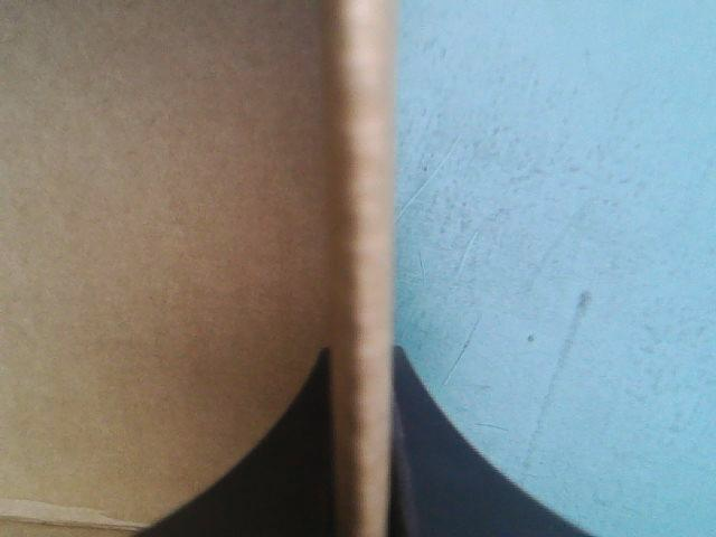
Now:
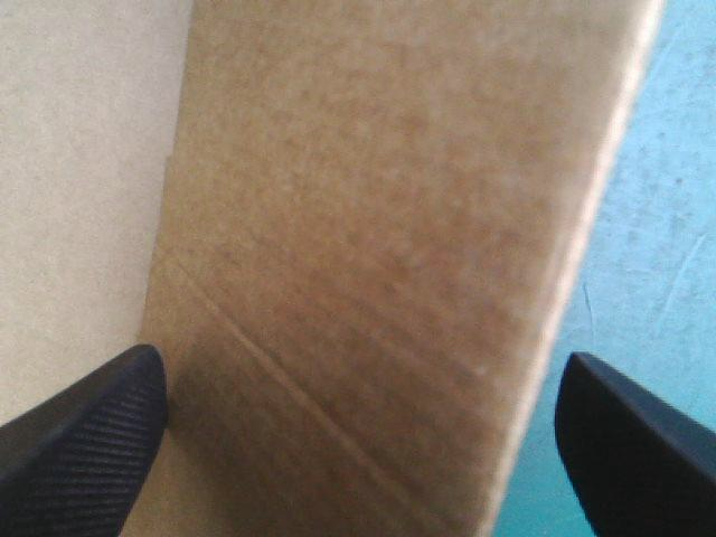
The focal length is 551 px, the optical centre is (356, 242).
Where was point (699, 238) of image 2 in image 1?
[475, 233]
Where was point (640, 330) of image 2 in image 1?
[448, 279]
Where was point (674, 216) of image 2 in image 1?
[462, 221]
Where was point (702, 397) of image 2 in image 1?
[482, 319]
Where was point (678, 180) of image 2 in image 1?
[463, 204]
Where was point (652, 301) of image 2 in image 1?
[453, 264]
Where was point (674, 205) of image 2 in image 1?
[462, 216]
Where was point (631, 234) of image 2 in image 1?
[442, 229]
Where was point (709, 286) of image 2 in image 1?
[482, 258]
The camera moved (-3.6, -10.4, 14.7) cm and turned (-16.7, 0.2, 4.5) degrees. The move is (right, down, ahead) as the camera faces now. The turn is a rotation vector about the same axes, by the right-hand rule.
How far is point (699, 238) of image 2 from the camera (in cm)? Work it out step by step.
In image 1: (475, 233)
Lens distortion: small
Without the rotation = (475, 233) rotated by (16.7, -0.2, -4.5) degrees = (471, 57)
Shift in x = 471 - 699 = -228 px
Pixels from centre = 471 - 356 = 115 px
Depth = (focal length · move right - pixels from centre · move ahead) / shift = (551 · (-3.6) - 115 · 14.7) / (-228) = (-1983.6 - 1690.5) / (-228) = -3674.1 / (-228) = 16.1 cm
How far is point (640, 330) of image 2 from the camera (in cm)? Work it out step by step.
In image 1: (448, 279)
Lens distortion: small
Without the rotation = (448, 279) rotated by (16.7, -0.2, -4.5) degrees = (445, 109)
Shift in y = 109 - 330 = -221 px
Pixels from centre = 109 - 242 = -133 px
Depth = (focal length · move down - pixels from centre · move ahead) / shift = (551 · (-10.4) - (-133) · 14.7) / (-221) = (-5730.4 - (-1955.1)) / (-221) = -3775.3 / (-221) = 17.1 cm
